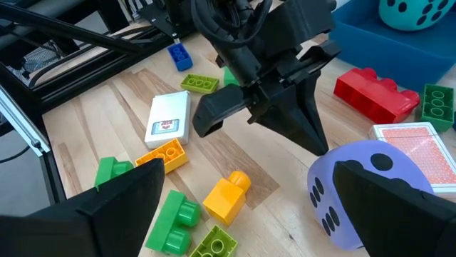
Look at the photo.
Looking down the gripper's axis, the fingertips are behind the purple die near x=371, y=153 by 92 millimetres.
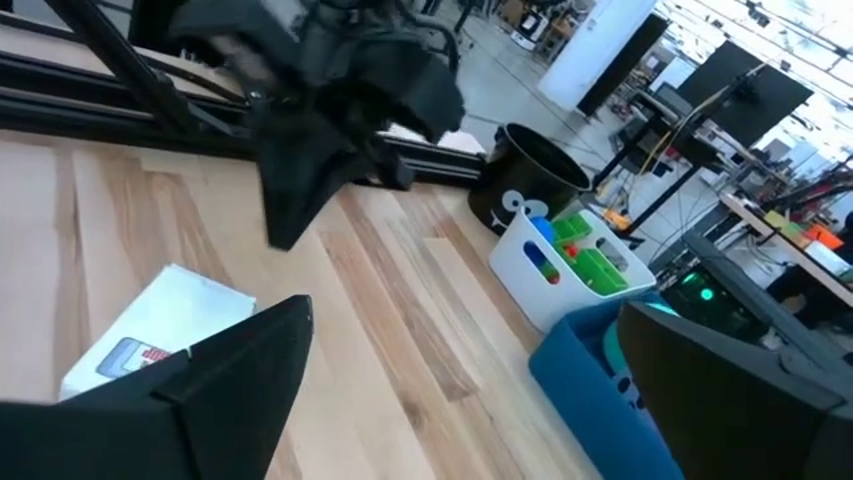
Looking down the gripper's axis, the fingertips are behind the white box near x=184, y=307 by 139 millimetres.
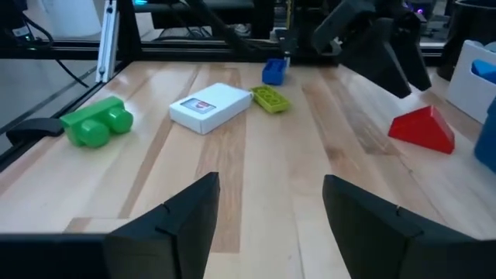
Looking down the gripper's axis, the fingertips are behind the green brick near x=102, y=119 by 174 millimetres.
